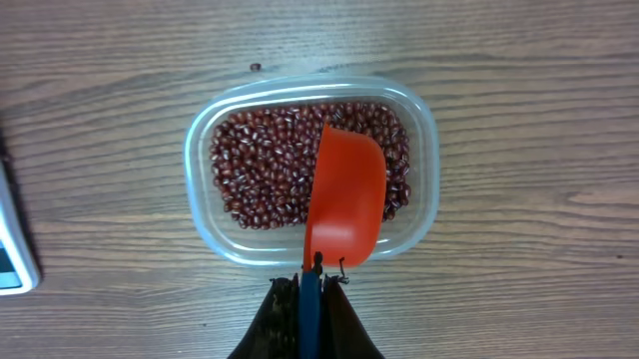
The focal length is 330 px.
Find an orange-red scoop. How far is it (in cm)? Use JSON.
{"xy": [349, 184], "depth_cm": 12.4}
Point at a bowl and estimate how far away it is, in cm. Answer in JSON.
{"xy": [360, 90], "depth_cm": 19.2}
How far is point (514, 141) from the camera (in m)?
0.27
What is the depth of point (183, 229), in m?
0.29
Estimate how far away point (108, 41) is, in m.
0.26
